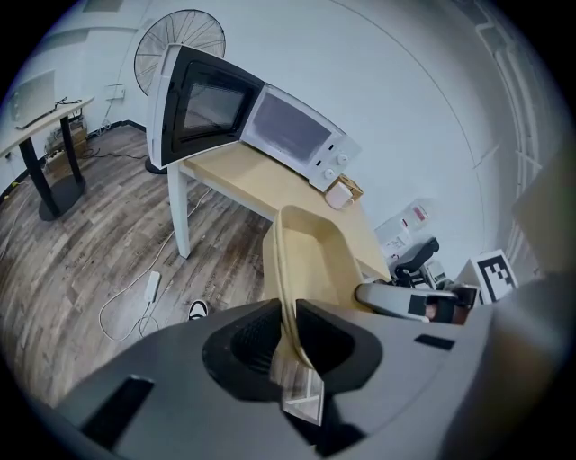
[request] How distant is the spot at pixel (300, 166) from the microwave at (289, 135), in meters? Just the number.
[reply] 0.138
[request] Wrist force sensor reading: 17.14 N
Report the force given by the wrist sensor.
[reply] The wrist sensor gives a force of 17.14 N.
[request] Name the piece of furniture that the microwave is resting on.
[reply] a light wooden table
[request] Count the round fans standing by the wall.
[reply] one
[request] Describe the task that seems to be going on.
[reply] The gripper seems to be moving a yellowish container, perhaps to put it in the open microwave.
